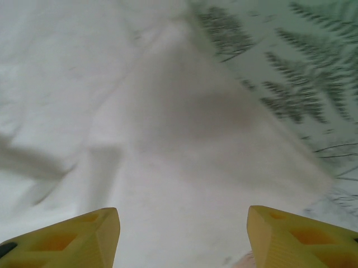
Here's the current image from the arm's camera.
The separation between the fingertips and the white cloth at pixel (168, 145) measures 0.08 m.
